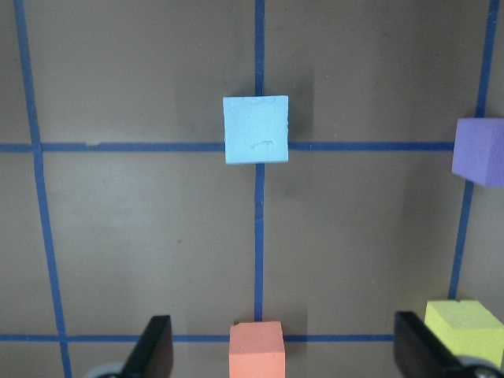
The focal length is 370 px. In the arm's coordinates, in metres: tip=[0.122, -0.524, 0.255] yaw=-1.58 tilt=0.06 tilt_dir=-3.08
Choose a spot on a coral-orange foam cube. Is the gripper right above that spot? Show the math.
Coral-orange foam cube: pixel (256, 342)
Spot straight below the gripper: (263, 200)
Gap right in the image: about -0.012 m
Gap up in the image: about -0.153 m
Image right, in the arm's axes = (cos(yaw), sin(yaw)) = (cos(-1.58), sin(-1.58)) = (-0.009, -1.000)
Image up, in the arm's axes = (-sin(yaw), cos(yaw)) = (1.000, -0.009)
Move = gap right * image right + gap up * image up = -0.012 * (-0.009, -1.000) + (-0.153) * (1.000, -0.009) = (-0.153, 0.013) m
Target = tip + move = (0.122, -0.524) + (-0.153, 0.013) = (-0.031, -0.511) m
Distance to move = sqrt((-0.153)^2 + 0.013^2) = 0.154 m
Lined up (within 0.02 m)? 0.154 >= 0.02, so no
